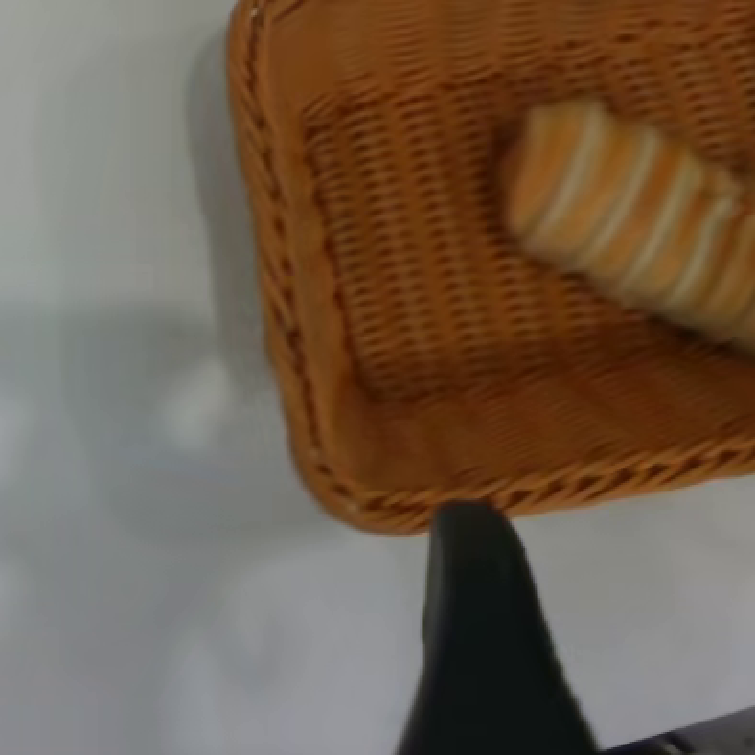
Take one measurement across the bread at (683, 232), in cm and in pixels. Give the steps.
True size ≈ 6.2 cm
Endpoints: (644, 310), (718, 165)
Size in the image = √((718 − 644)² + (310 − 165)²) = 163 px
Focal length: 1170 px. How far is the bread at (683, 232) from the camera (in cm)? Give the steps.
Distance = focal length × true size / size in the image = 1170 × 6.2 / 163 = 44.5 cm
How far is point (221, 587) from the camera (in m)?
0.486
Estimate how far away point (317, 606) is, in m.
0.490
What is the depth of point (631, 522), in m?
0.505
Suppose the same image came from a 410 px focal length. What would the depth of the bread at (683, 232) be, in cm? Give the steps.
Distance = focal length × true size / size in the image = 410 × 6.2 / 163 = 15.6 cm
